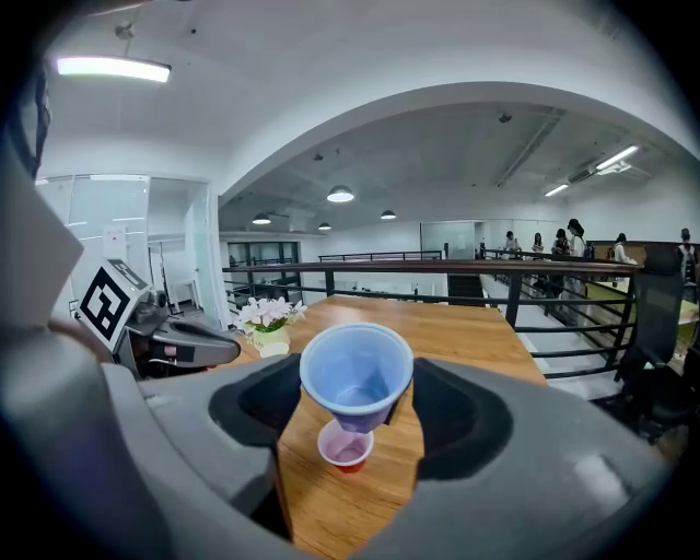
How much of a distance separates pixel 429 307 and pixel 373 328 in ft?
2.64

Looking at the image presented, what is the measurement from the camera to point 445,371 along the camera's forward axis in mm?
66

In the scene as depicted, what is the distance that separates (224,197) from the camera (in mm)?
2111

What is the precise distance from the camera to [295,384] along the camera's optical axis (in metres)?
0.08

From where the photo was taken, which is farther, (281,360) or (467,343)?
(467,343)

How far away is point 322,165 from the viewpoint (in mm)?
3433

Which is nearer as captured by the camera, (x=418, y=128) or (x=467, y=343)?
(x=467, y=343)

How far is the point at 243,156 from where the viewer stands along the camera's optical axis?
1.69 m

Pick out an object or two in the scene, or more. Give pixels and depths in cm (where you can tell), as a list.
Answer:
- blue cup [357,378]: 11.2 cm
- desk [461,327]: 57.6 cm
- pink cup [345,447]

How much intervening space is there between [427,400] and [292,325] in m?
0.71

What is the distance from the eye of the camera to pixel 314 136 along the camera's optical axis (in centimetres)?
120.1

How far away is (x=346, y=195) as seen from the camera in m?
2.94

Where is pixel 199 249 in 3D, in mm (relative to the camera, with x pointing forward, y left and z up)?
(2263, 2681, 454)

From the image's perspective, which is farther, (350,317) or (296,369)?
(350,317)

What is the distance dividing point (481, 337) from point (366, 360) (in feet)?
1.98

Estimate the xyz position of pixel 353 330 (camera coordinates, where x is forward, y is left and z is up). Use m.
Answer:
(0.112, 0.000, -0.038)

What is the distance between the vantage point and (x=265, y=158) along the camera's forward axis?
143.5 centimetres

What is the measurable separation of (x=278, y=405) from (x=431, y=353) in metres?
0.50
